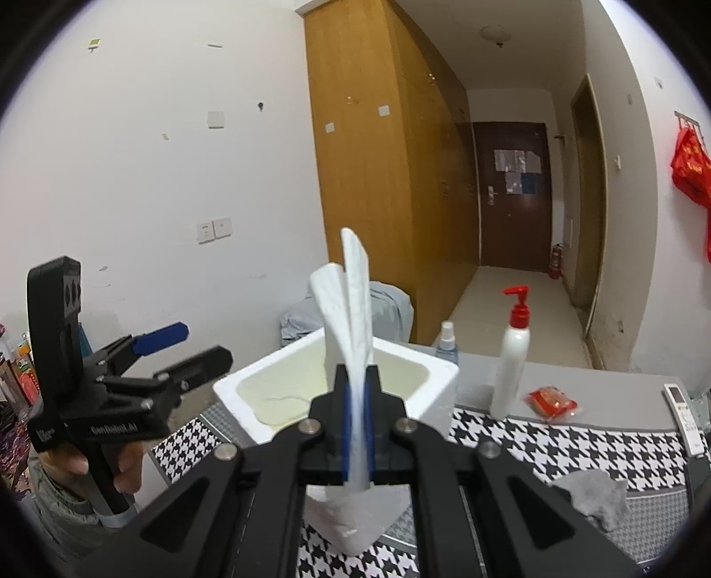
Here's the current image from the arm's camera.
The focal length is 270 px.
Prompt: Find a houndstooth tablecloth. Give the pixel, then the depth in cm.
Response: [556, 445], 27 cm

Prompt: What distance separates pixel [289, 164] from pixel [541, 173]?
Response: 320 cm

Prompt: Along the viewing direction, how far away is pixel [366, 519]?
Response: 17 cm

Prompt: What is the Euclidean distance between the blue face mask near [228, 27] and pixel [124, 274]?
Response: Blue face mask not found

